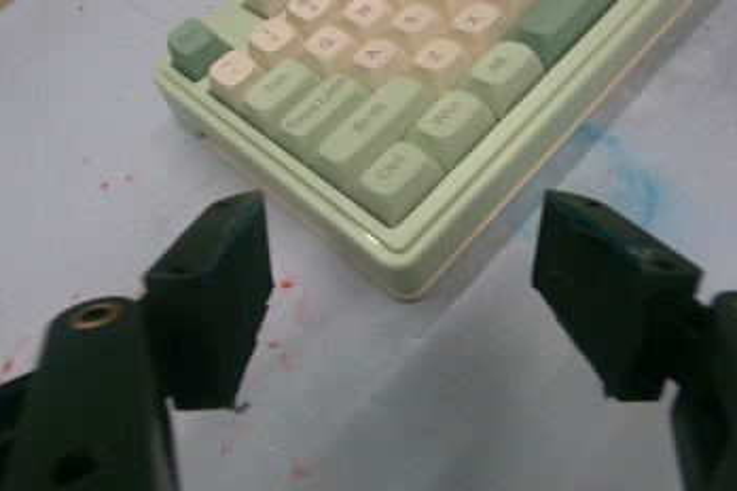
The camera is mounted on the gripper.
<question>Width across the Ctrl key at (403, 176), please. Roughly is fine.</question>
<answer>22 mm</answer>
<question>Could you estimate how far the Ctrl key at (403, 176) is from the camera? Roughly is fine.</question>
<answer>126 mm</answer>
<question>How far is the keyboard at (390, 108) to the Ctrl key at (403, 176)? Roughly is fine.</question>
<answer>25 mm</answer>
